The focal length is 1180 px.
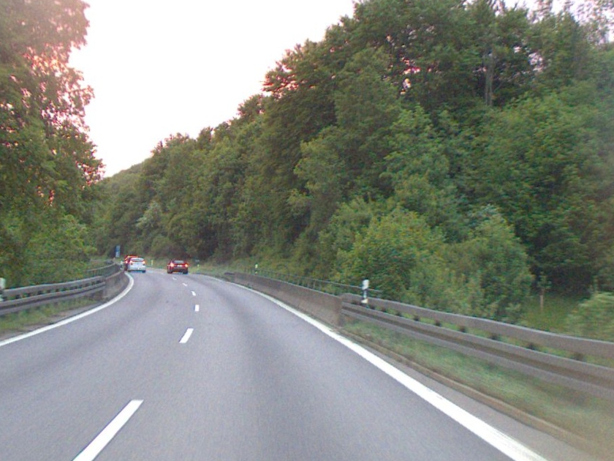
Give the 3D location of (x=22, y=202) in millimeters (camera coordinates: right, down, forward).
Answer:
(-13793, -1298, 57134)

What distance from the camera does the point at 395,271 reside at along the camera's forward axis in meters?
66.7

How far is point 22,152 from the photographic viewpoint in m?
50.4

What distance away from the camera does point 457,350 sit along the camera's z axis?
19790 millimetres

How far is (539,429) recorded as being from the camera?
41.0 feet

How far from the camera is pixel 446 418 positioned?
1319cm

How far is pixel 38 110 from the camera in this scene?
5639 centimetres

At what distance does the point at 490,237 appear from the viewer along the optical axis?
72.9 metres

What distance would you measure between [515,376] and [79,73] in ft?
161

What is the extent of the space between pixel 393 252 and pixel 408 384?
48.8m

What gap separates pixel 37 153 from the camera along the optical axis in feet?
167

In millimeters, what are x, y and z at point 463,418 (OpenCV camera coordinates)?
(1767, 2021, 13243)

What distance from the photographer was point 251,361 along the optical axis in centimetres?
2139

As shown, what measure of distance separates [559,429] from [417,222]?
6486cm

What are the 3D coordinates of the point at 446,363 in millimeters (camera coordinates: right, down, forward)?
(2186, 1980, 18429)

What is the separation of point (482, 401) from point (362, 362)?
21.2 feet
